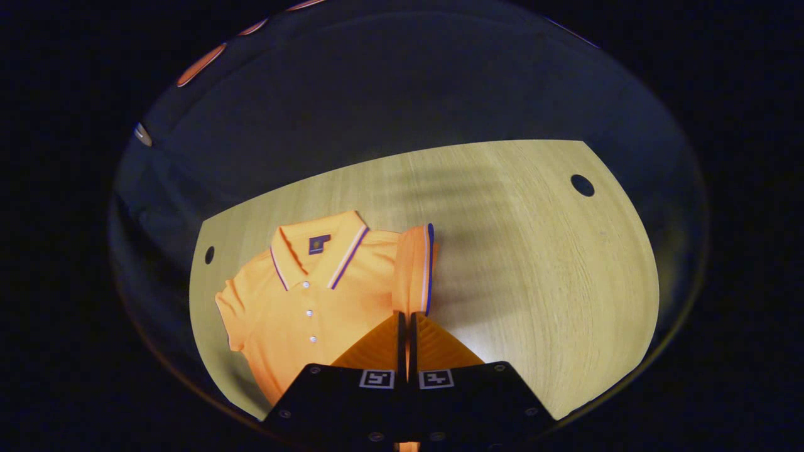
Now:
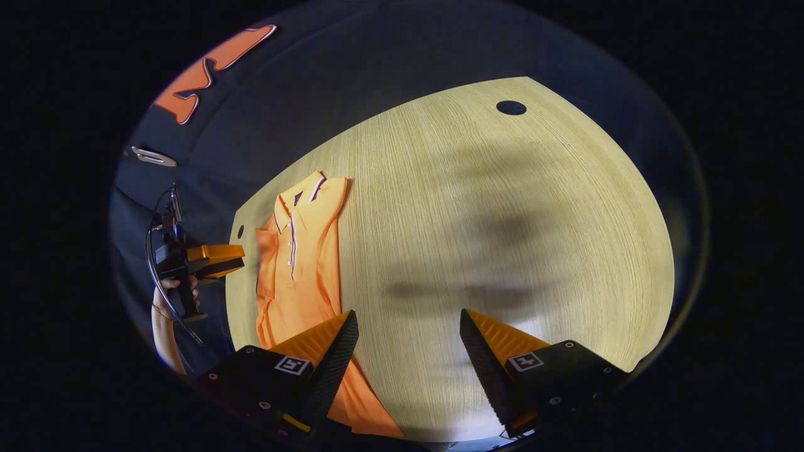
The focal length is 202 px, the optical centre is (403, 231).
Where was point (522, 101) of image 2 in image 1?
[589, 178]
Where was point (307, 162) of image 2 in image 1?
[324, 185]
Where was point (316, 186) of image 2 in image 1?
[356, 239]
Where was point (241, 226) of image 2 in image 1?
[211, 247]
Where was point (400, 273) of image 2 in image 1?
hidden
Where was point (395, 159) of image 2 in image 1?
[481, 225]
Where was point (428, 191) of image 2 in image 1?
[526, 279]
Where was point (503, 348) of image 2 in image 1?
on the gripper
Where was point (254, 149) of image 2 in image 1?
[251, 149]
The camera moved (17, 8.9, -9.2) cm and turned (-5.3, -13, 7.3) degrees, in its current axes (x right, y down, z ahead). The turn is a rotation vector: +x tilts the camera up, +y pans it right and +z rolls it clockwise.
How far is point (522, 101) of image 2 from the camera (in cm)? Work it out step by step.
In image 1: (589, 178)
Lens distortion: too large to triangulate
Depth by eye ≈ 24.9 cm
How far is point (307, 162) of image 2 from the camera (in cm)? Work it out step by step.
In image 1: (324, 185)
Lens distortion: too large to triangulate
Depth by eye ≈ 45.7 cm
